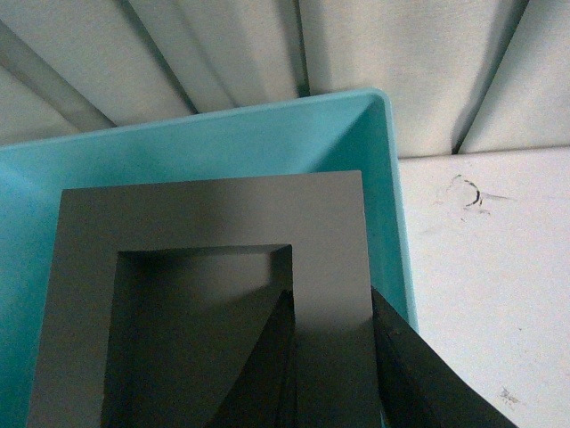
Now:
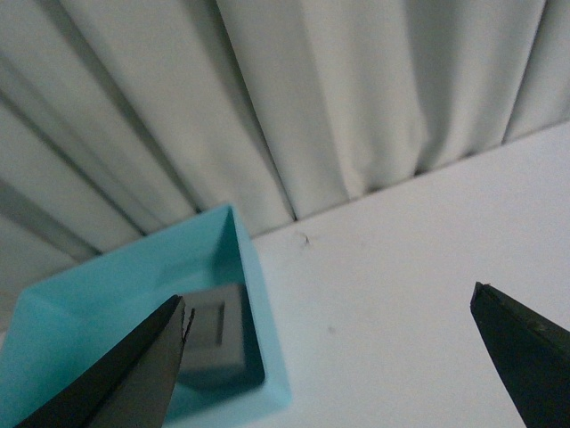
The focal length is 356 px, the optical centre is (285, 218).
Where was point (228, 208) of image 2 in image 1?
[373, 97]
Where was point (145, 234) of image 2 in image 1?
[198, 109]
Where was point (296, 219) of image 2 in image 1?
[456, 152]
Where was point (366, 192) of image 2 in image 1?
out of view
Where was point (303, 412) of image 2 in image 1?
out of view
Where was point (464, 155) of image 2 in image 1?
out of view
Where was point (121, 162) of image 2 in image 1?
out of view
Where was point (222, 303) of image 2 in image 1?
hidden
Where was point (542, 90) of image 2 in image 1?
out of view
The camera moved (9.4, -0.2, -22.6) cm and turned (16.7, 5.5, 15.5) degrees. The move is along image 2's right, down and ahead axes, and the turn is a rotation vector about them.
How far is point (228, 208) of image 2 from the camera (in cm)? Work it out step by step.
Same point in image 1: (373, 97)
Lens distortion: small
Corrected for the turn = (373, 97) rotated by (-16.7, -5.5, -15.5) degrees = (314, 192)
Disparity in x = 314 − 228 = 86 px
Pixels from centre = 314 − 285 = 29 px
Depth = (focal length × move right − pixels from centre × move ahead) / disparity = (356 × 9.4 − 29 × (-22.6)) / 86 = (3346.4 − (-655.4)) / 86 = 4001.8 / 86 = 46.5 cm
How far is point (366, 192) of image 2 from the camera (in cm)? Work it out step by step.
Same point in image 1: out of view, so can't triangulate
Depth ≈ 53.2 cm
